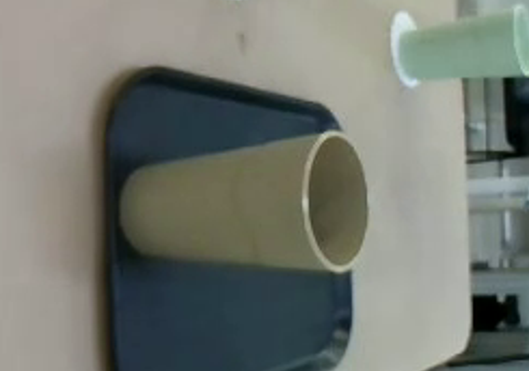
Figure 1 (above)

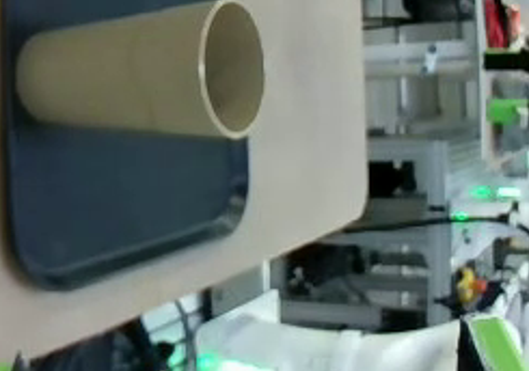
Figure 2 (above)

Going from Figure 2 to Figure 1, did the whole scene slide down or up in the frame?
down

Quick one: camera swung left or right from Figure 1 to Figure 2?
right

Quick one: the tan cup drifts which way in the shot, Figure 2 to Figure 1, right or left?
right

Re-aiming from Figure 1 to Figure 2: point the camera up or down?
down

